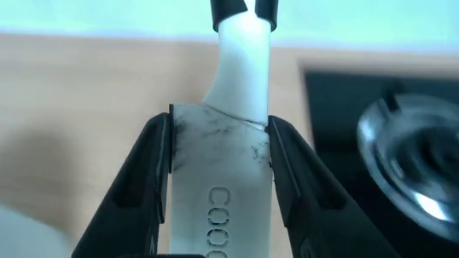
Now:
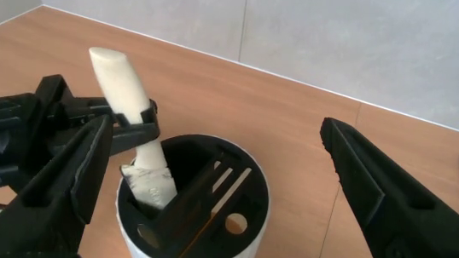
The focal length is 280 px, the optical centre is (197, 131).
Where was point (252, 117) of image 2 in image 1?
[83, 102]
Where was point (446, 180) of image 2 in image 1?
[293, 108]
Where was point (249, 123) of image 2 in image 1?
[80, 110]
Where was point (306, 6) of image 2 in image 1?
out of view
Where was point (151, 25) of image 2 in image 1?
out of view
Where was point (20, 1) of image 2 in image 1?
out of view
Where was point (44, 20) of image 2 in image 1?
out of view
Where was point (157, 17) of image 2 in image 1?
out of view
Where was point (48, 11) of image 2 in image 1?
out of view
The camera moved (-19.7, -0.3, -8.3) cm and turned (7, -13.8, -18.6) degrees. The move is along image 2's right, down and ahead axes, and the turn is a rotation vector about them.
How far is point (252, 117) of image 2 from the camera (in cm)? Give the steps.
Same point in image 1: (83, 102)
Lens distortion: small
With the camera's turn undone = (83, 102) rotated by (-7, 13.8, 18.6) degrees = (164, 115)
Parallax in x = 164 − 252 = -88 px
Pixels from centre = 164 − 197 = -33 px
Depth = (focal length × move right − pixels from centre × move ahead) / parallax = (280 × (-19.7) − (-33) × (-8.3)) / (-88) = (-5516 − 273.9) / (-88) = -5789.9 / (-88) = 65.8 cm
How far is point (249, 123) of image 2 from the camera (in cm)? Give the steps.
Same point in image 1: (80, 110)
Lens distortion: small
With the camera's turn undone = (80, 110) rotated by (-7, 13.8, 18.6) degrees = (159, 121)
Parallax in x = 159 − 249 = -90 px
Pixels from centre = 159 − 197 = -38 px
Depth = (focal length × move right − pixels from centre × move ahead) / parallax = (280 × (-19.7) − (-38) × (-8.3)) / (-90) = (-5516 − 315.4) / (-90) = -5831.4 / (-90) = 64.8 cm
